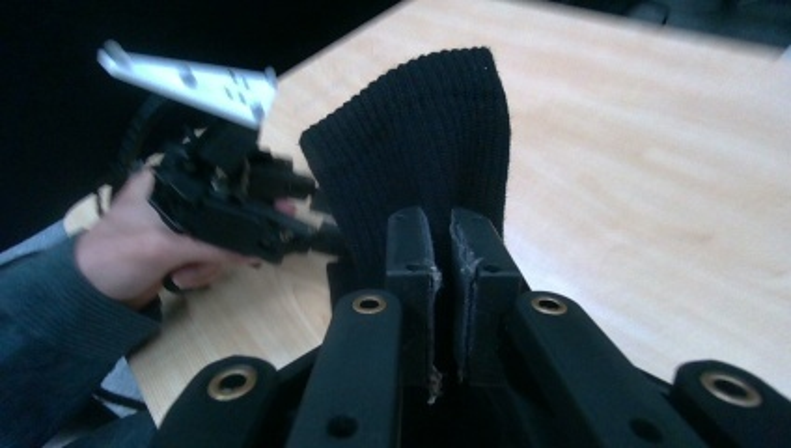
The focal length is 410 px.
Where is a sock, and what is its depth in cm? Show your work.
Location: (420, 148)
Edges: (331, 208), (509, 131)
Span in pixels = √((509 - 331)² + (208 - 131)²) = 194 px
Actual span ≈ 5.0 cm
Distance = focal length × actual span / span in pixels = 410 × 5.0 / 194 = 10.6 cm
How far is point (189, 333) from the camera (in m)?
0.31
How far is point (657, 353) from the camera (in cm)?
24.4
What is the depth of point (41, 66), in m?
0.64
